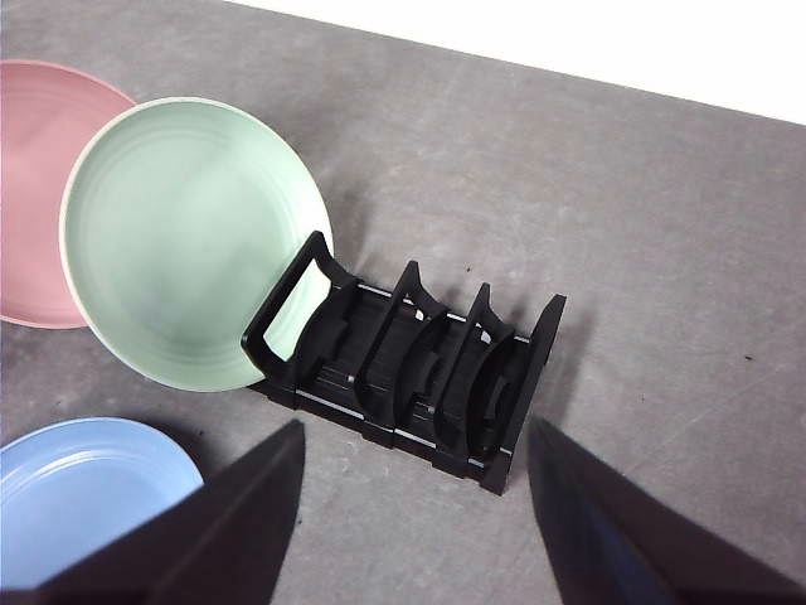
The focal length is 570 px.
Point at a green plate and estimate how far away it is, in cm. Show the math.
Pixel: (192, 207)
Opposite edges: (120, 359), (251, 117)
Size in pixels = sqrt((251 - 120)^2 + (359 - 117)^2) = 275 px
True size ≈ 19.3 cm
Depth = focal length * true size / size in pixels = 570 * 19.3 / 275 = 40.0 cm
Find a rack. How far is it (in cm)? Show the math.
Pixel: (401, 383)
Opposite edges: (264, 305), (531, 395)
Size in pixels = sqrt((531 - 264)^2 + (395 - 305)^2) = 282 px
True size ≈ 18.8 cm
Depth = focal length * true size / size in pixels = 570 * 18.8 / 282 = 38.0 cm
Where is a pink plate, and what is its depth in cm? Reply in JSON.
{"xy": [54, 106], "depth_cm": 44.6}
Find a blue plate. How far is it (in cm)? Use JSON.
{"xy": [85, 479], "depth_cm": 39.8}
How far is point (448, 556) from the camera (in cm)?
36.6
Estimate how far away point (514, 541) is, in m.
0.369
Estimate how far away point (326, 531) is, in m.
0.378
